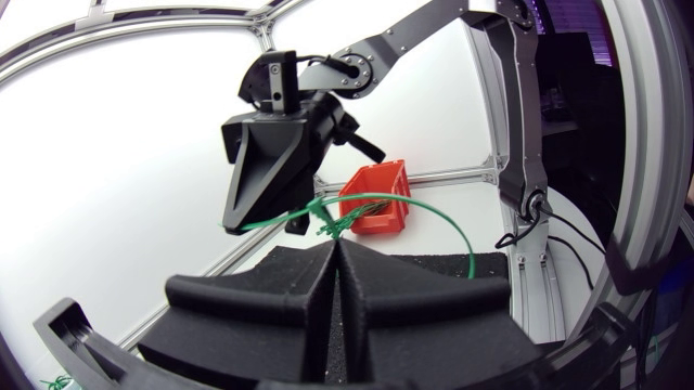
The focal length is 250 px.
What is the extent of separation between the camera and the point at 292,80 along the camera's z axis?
163 mm

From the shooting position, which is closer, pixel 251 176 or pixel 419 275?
pixel 419 275

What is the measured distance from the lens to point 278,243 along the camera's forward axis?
72.5cm

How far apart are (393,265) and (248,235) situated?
0.768 meters

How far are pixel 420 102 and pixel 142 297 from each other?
0.968 meters

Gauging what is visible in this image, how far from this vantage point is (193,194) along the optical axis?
0.609 meters

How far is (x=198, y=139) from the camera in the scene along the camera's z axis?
0.636 m

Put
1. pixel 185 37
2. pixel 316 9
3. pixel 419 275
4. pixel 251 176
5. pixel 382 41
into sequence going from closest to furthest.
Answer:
pixel 419 275 → pixel 251 176 → pixel 382 41 → pixel 185 37 → pixel 316 9

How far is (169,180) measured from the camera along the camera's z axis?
1.807ft

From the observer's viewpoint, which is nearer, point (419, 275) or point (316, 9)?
point (419, 275)

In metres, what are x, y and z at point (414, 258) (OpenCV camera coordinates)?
(0.154, 0.162, 0.452)

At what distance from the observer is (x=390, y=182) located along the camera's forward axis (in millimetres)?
738

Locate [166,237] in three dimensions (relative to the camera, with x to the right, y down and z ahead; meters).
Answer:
(-0.448, 0.160, 0.521)

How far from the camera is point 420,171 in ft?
2.624

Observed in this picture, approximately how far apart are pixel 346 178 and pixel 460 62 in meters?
0.589

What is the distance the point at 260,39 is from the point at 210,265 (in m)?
0.845

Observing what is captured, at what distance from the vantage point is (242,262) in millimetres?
662
